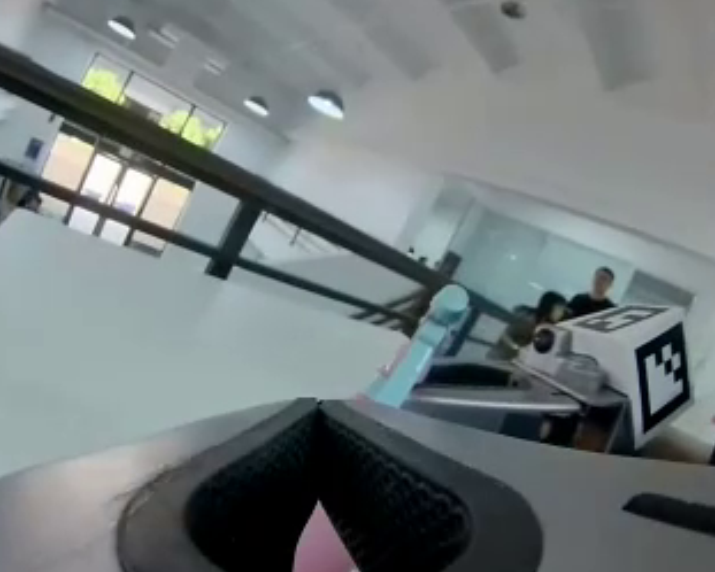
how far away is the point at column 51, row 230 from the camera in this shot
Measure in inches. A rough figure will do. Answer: 20 in
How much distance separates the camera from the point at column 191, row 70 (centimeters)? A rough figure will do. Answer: 572 cm
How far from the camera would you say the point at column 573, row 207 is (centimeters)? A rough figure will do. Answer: 354 cm
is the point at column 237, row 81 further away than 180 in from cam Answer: yep
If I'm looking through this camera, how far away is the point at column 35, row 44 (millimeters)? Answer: 4062 mm
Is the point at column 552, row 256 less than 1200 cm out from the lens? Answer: yep
